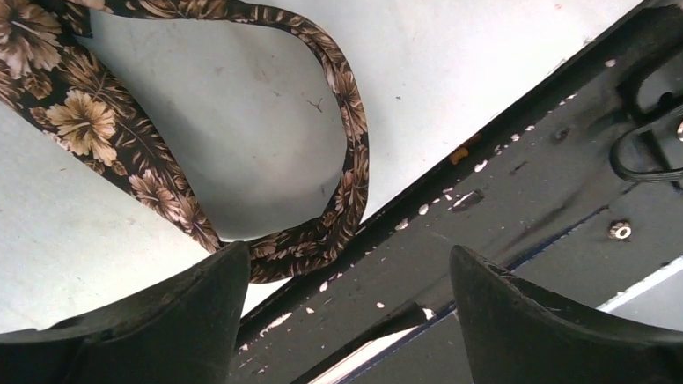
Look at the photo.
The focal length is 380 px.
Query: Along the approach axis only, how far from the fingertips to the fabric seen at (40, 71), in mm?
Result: 50
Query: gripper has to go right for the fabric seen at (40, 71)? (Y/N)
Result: N
